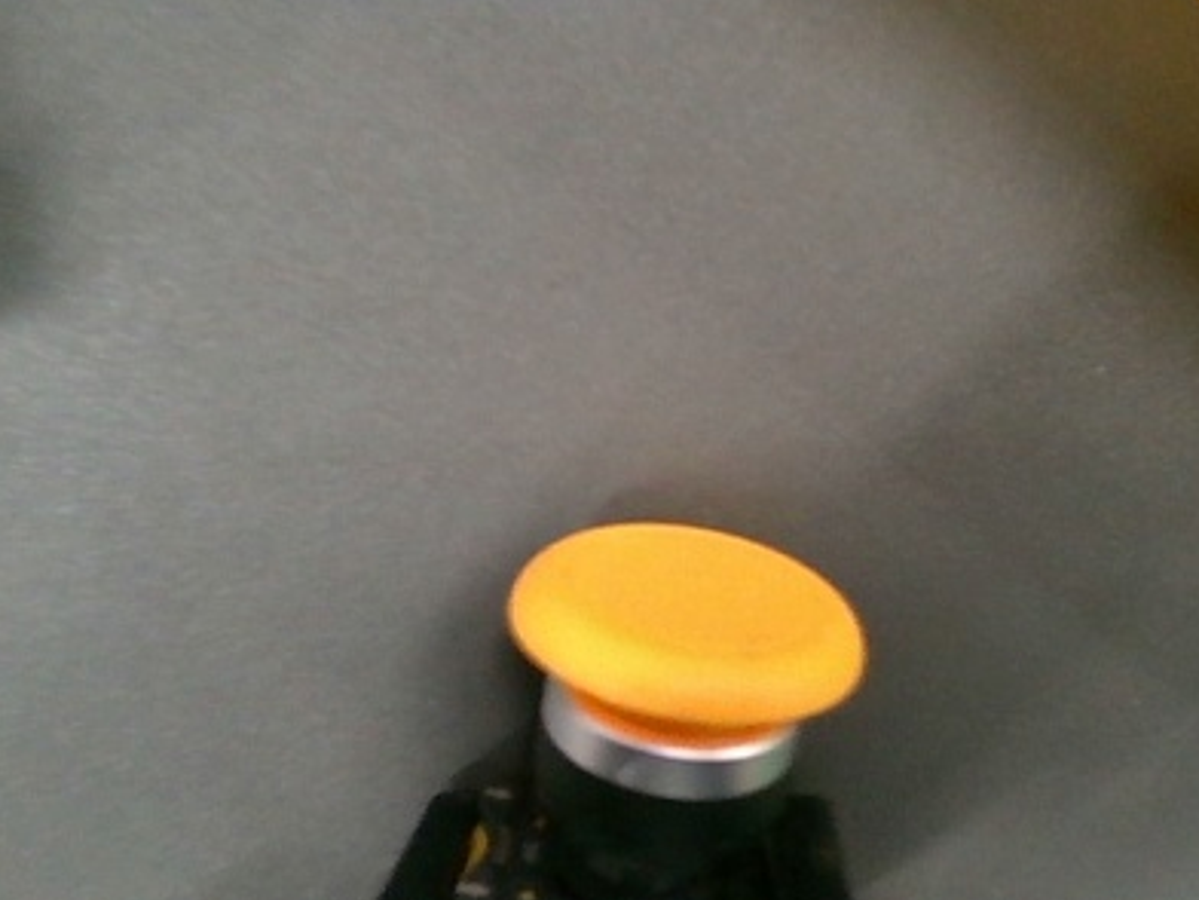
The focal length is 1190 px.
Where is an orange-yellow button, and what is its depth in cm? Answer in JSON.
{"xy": [677, 626], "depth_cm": 13.0}
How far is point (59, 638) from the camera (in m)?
0.149
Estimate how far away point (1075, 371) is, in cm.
14.6
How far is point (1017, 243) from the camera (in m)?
0.141
